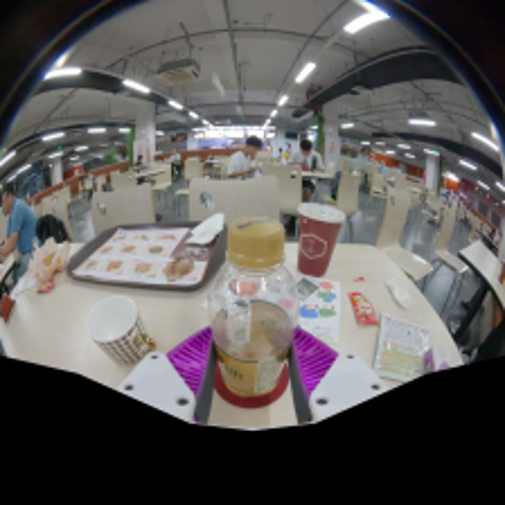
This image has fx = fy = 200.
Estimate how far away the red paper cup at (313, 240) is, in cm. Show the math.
Physical size: about 6.6 cm
Endpoints: (300, 240), (337, 240)
Size in the image = 337 - 300 = 37 px
Depth = focal length * physical size / size in the image = 200 * 6.6 / 37 = 35.7 cm
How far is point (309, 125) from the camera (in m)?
6.265
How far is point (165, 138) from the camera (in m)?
6.364
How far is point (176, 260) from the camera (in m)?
0.396
